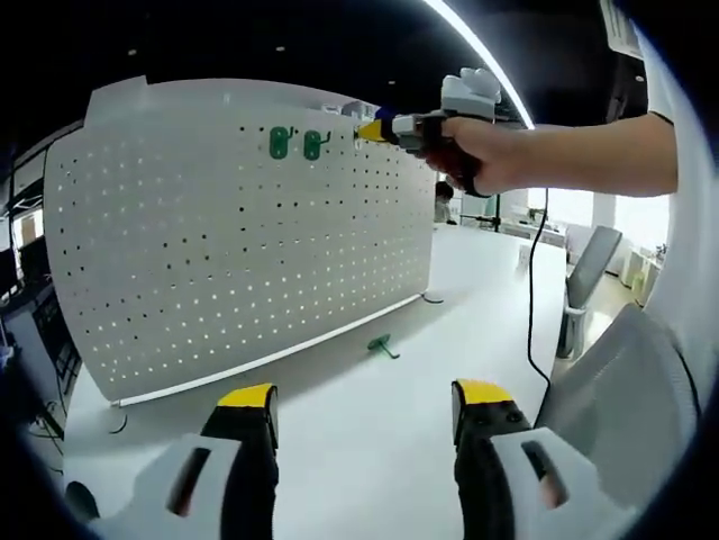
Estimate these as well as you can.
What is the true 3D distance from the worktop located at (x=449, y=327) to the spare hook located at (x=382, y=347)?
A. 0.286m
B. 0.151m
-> B
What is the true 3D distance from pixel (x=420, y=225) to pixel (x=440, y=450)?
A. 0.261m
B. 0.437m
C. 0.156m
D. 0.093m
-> B
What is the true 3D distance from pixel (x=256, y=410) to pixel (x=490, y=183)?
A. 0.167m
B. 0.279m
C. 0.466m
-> B
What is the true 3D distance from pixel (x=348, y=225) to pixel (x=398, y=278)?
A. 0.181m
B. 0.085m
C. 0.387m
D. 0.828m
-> A
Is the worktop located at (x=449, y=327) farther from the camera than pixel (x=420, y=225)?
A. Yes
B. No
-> B
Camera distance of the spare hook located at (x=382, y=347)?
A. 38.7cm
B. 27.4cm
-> A
